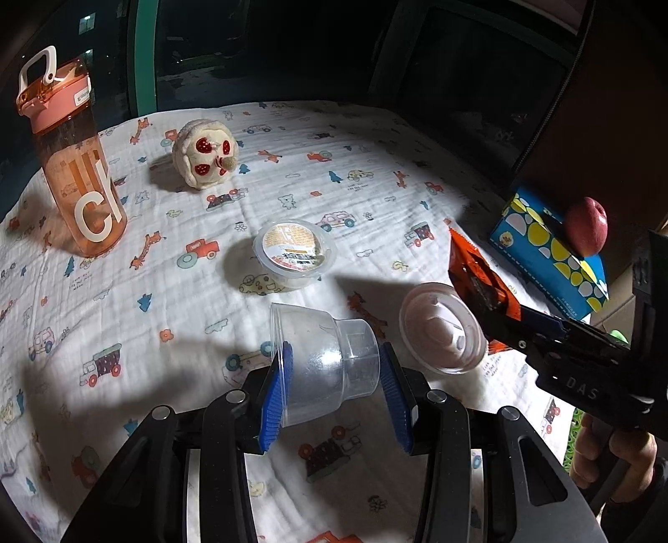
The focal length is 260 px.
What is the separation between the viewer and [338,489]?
0.138m

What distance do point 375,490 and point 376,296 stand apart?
0.563ft

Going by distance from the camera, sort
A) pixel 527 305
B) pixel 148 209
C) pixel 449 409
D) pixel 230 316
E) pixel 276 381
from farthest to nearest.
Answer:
1. pixel 527 305
2. pixel 148 209
3. pixel 230 316
4. pixel 276 381
5. pixel 449 409

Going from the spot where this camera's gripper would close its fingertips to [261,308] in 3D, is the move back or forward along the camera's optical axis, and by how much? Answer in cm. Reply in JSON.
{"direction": "forward", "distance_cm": 7.9}

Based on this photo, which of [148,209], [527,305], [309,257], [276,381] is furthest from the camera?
[527,305]

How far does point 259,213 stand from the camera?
0.894ft

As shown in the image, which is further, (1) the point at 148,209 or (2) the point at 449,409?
(1) the point at 148,209

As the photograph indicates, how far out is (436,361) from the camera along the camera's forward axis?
7.87 inches

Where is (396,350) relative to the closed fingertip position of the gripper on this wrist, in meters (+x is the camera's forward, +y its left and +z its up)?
(0.082, -0.055, -0.022)

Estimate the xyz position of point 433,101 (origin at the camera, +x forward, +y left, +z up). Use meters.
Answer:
(0.526, -0.271, 0.493)

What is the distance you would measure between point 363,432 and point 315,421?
0.036 meters

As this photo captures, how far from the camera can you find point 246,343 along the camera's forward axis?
189mm

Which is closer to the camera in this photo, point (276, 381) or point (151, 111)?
point (276, 381)

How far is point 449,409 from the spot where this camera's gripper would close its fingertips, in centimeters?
7.2

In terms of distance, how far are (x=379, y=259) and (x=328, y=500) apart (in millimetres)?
229

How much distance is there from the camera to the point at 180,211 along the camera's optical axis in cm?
25.2

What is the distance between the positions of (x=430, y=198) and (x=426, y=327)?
0.761 feet

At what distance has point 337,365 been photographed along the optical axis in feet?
0.352

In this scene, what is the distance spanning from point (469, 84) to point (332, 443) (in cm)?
74.9

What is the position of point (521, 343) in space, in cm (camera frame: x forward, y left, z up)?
(12.7, -11.8, -3.7)

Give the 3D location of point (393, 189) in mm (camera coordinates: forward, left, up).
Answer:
(357, -89, 140)

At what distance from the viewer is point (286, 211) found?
0.929ft

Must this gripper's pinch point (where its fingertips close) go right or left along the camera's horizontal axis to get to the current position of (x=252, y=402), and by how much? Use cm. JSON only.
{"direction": "left", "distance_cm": 2.7}

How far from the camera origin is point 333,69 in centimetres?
46.0

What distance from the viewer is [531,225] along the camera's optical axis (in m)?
0.267

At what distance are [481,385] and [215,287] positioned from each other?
0.868 ft

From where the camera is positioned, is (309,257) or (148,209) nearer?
(309,257)
